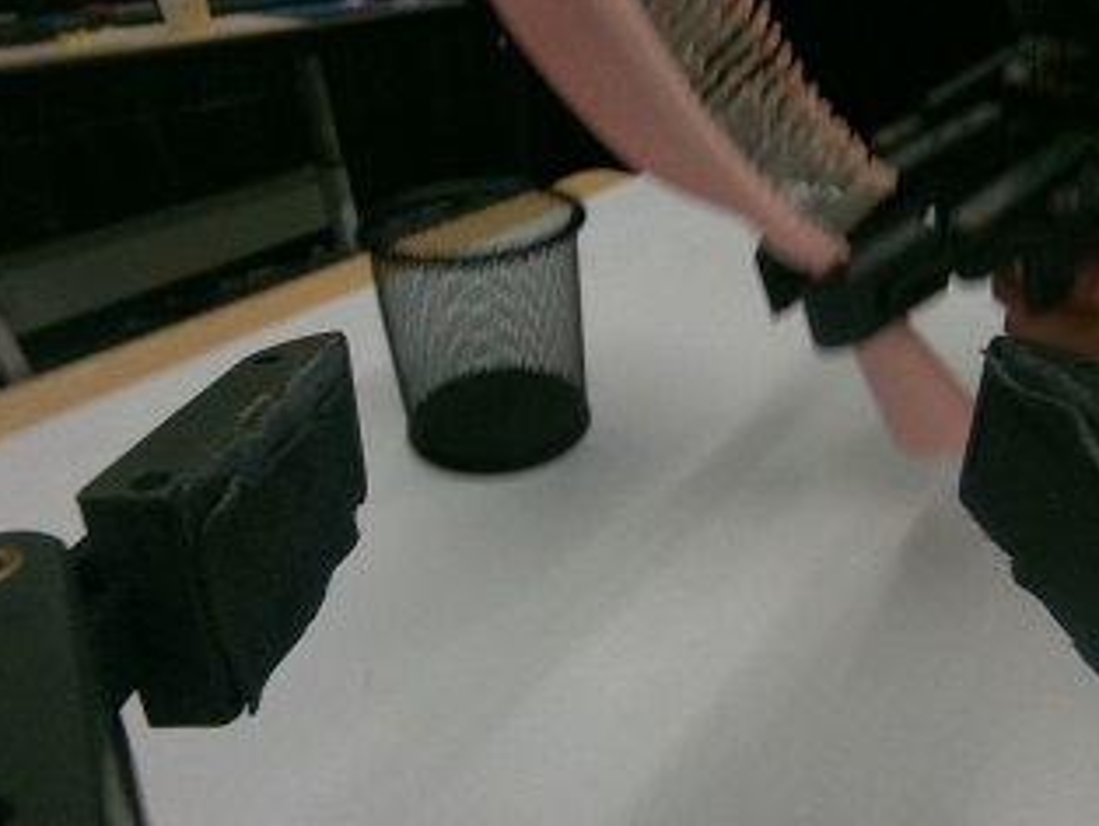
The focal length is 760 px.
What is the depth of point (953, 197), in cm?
23.6
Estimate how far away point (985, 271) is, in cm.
19.7
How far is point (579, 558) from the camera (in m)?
0.271
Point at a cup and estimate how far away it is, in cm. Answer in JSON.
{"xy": [505, 257], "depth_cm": 26.4}
